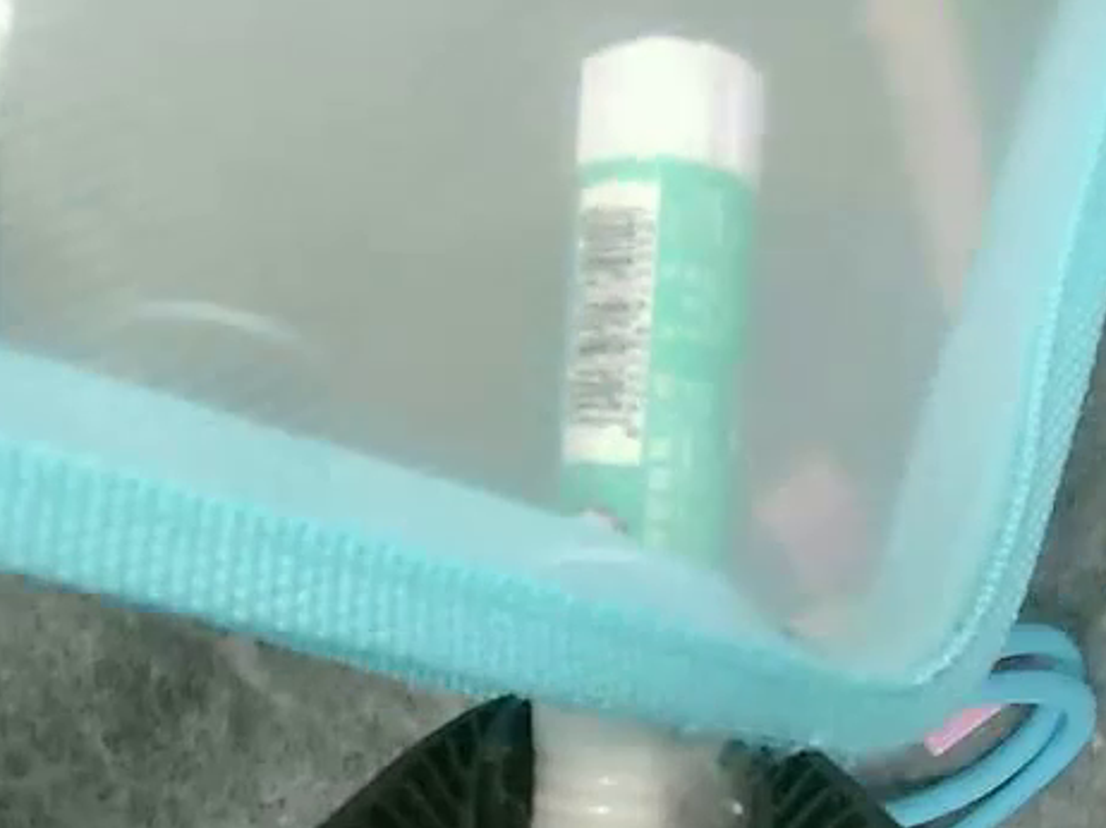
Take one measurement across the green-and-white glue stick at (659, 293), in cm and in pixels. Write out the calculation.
True span ≈ 6.0 cm
Edge pixels: (646, 543), (674, 37)
Span in pixels = √((674 − 646)² + (543 − 37)²) = 507 px
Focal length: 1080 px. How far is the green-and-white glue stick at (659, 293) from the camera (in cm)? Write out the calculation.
Depth = focal length × true span ÷ span in pixels = 1080 × 6.0 ÷ 507 = 12.8 cm
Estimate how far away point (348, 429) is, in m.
0.19
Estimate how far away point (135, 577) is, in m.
0.10
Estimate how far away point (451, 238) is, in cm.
18.4
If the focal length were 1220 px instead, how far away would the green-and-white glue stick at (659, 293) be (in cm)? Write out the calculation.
Depth = focal length × true span ÷ span in pixels = 1220 × 6.0 ÷ 507 = 14.4 cm
